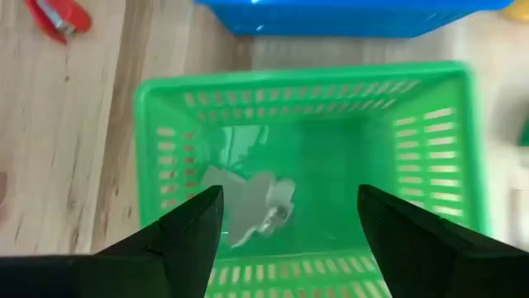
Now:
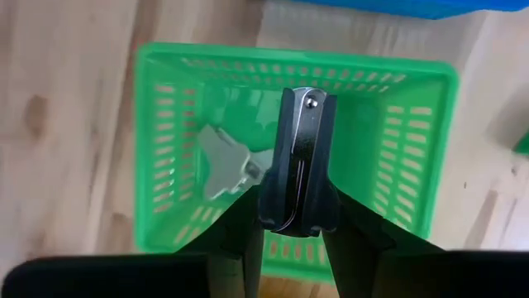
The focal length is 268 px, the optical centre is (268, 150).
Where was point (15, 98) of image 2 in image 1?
out of view
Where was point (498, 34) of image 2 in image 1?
[470, 44]
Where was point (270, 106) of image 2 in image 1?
[275, 140]
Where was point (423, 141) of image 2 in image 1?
[451, 141]
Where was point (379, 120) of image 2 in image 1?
[388, 136]
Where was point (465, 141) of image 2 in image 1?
hidden
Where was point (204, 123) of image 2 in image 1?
[205, 170]
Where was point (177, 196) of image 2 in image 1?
hidden
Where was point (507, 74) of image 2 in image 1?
[488, 77]
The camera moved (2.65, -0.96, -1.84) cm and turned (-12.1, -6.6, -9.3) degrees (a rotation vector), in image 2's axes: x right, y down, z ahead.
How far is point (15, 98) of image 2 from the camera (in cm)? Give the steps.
Match in image 1: out of view, so can't triangulate
Depth: about 20.4 cm
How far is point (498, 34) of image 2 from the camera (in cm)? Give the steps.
Match in image 1: (470, 44)
Lens distortion: small
With the camera's turn undone = (470, 44) rotated by (12.1, 6.6, 9.3) degrees = (574, 1)
Disparity in x = 574 - 498 = 76 px
Pixels from centre = 574 - 268 = 306 px
Depth = (focal length * move right - pixels from centre * move ahead) / disparity = (268 * 2.65 - 306 * (-1.84)) / 76 = (710.2 - (-563.04)) / 76 = 1273.24 / 76 = 16.8 cm
